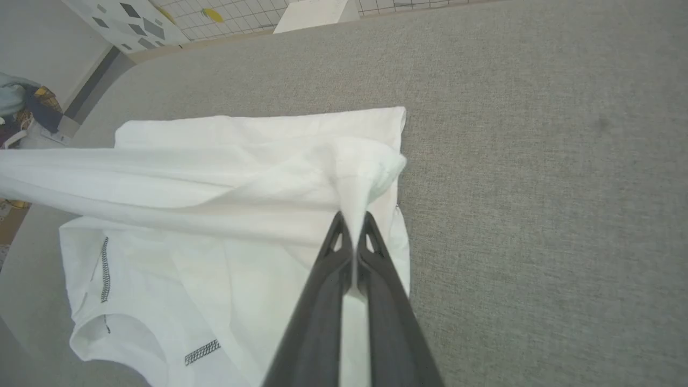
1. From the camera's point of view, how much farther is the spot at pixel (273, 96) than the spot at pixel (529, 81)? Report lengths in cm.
~8.9 centimeters
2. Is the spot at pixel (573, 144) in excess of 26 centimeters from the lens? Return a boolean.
false
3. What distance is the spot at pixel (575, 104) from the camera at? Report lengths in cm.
~17.4 centimeters
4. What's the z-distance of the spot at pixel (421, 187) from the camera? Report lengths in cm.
~18.2 centimeters
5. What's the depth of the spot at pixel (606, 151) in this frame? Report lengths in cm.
~15.4 centimeters
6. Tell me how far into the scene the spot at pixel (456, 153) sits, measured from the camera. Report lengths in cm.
~18.5 centimeters
